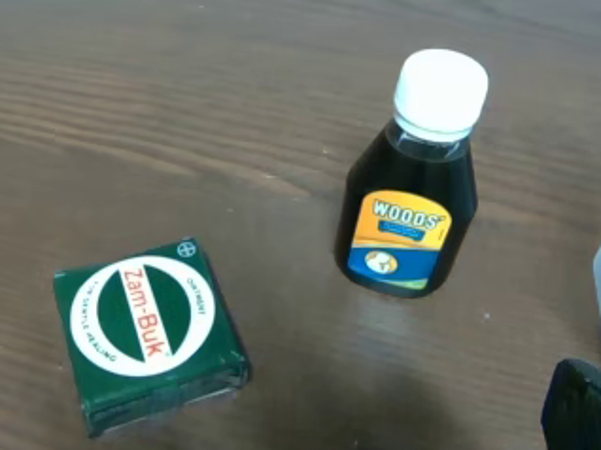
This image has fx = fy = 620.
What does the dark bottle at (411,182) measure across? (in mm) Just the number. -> 46
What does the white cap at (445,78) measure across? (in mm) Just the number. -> 30
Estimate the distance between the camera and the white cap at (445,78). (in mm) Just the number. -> 215
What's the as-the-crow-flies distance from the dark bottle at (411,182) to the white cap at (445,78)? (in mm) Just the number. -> 43
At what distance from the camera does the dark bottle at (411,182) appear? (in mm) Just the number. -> 236
